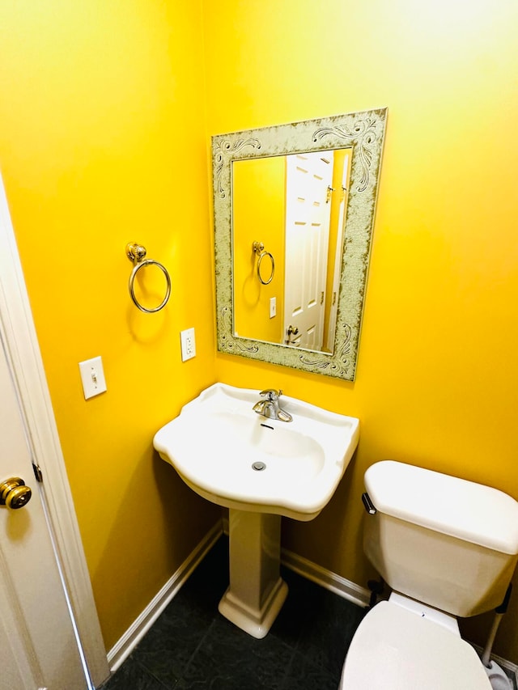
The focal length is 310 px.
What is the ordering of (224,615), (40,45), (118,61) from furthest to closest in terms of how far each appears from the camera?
(224,615), (118,61), (40,45)

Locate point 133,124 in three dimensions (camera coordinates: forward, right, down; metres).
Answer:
(0.90, -0.36, -0.63)

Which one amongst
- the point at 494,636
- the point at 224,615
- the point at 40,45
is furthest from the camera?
the point at 224,615

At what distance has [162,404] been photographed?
1.18 m

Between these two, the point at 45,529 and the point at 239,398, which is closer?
the point at 45,529

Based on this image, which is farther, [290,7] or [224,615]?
[224,615]

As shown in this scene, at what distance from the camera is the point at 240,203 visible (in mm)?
1179

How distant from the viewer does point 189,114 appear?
107 centimetres

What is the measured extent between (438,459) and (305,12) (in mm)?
1447

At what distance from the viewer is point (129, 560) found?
3.76ft

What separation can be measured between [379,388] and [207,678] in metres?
1.22

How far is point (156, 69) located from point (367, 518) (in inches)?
62.7

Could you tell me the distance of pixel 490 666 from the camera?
3.57ft

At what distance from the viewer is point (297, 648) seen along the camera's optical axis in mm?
1226

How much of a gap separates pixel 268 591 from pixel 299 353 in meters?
1.03

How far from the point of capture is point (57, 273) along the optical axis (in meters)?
0.77

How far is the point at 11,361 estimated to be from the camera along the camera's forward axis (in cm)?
71

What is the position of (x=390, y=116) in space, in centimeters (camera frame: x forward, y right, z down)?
(88, 37, -64)

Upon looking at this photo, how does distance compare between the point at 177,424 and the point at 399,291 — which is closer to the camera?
the point at 399,291

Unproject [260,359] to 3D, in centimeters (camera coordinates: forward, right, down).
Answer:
(130, 1, 6)

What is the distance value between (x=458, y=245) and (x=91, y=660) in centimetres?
176

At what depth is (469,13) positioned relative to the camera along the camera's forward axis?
75cm

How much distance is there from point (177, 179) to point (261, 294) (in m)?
0.50
